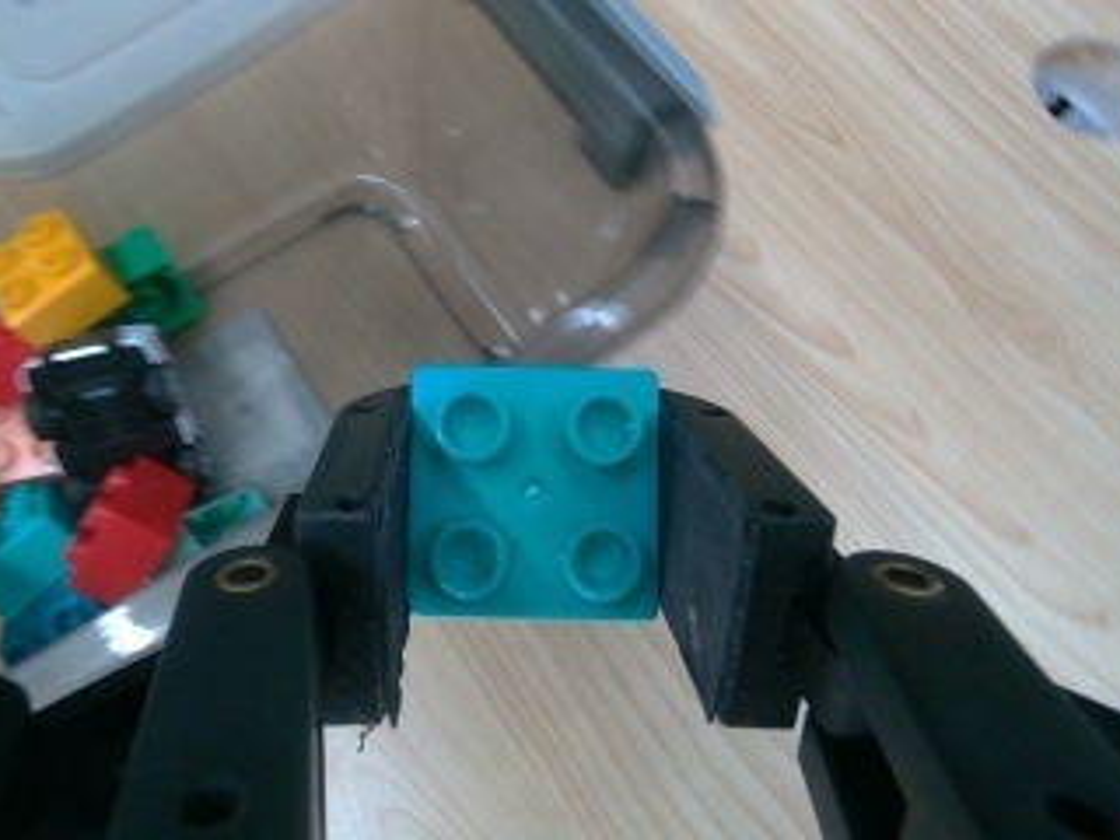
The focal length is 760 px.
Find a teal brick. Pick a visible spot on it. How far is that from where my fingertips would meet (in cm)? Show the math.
Where the fingertips would meet: pixel (513, 463), depth ≈ 11.2 cm
Teal brick: pixel (533, 477), depth ≈ 10.3 cm
Ahead = object depth - fingertip depth = 10.3 - 11.2 = -0.9 cm
Right of the fingertips ≈ 0.2 cm
Down from the fingertips ≈ 0.1 cm
Total distance = √(ahead² + right² + down²) = √((-0.9)² + 0.2² + 0.1²) = 0.9 cm
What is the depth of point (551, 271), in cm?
29.0
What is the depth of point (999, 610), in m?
0.251
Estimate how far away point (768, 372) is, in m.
0.277
